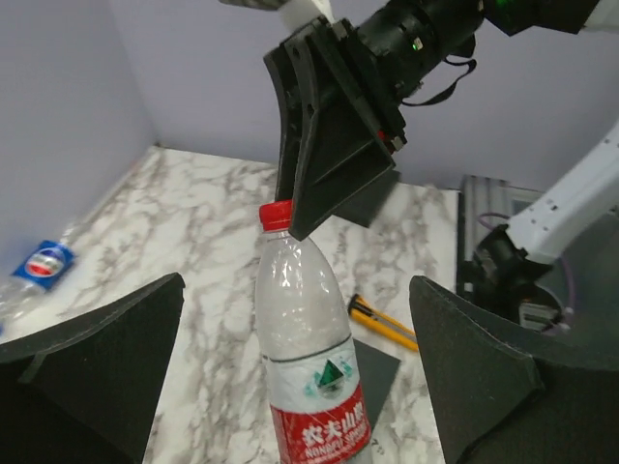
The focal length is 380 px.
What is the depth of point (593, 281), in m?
0.629
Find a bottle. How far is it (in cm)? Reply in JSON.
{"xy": [321, 422], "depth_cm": 24.9}
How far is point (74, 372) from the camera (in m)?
0.081
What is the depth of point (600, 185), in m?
0.409
